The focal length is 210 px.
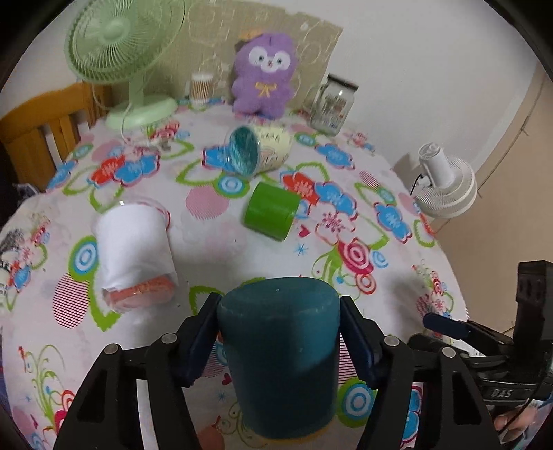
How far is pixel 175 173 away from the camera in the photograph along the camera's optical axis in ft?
0.848

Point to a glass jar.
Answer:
(332,103)

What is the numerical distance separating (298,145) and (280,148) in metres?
0.133

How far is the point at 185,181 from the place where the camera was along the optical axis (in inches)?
10.00

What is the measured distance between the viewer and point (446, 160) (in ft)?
1.720

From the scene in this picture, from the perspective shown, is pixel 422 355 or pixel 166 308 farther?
pixel 166 308

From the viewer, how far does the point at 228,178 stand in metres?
0.276

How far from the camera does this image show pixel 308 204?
0.283 m

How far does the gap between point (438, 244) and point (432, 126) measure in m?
0.606

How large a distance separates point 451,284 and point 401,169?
0.669 metres

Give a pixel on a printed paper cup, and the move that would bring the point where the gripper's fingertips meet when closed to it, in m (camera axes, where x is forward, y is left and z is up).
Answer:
(259, 154), offset (0.115, 0.023, 0.142)

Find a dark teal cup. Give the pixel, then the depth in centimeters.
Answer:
[280,359], 8.3 centimeters

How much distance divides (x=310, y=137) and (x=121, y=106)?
1.477 ft

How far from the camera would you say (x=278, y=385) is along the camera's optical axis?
0.084m

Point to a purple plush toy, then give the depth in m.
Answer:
(265, 74), 0.345 m

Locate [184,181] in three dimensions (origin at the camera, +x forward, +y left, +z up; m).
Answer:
(0.253, 0.123, 0.078)

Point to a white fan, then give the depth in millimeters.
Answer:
[446,187], 576 millimeters

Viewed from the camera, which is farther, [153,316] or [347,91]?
[347,91]

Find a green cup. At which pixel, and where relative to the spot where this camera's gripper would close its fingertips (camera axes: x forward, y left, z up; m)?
[271, 215], offset (0.074, 0.007, 0.060)

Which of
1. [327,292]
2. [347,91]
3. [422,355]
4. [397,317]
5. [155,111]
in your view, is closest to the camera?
[422,355]

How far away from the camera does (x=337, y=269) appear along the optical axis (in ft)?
0.772

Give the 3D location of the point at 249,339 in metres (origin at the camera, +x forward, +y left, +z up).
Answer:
(0.085, 0.012, -0.042)

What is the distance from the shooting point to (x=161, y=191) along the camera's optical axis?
9.23 inches
